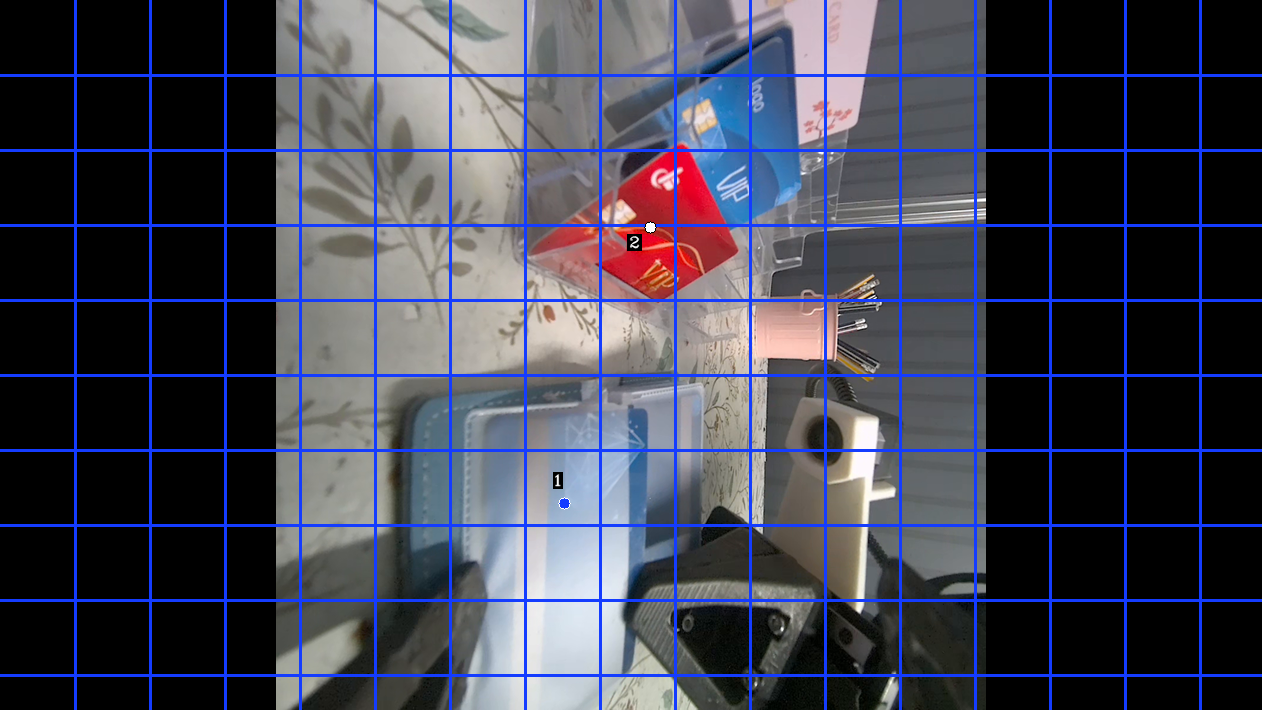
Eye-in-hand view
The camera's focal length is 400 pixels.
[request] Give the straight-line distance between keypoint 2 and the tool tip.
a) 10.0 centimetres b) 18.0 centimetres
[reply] a)
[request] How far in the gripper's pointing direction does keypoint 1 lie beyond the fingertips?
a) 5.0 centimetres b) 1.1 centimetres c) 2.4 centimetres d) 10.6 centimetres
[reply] c)
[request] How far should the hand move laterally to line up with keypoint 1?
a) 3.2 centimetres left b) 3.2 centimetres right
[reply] a)
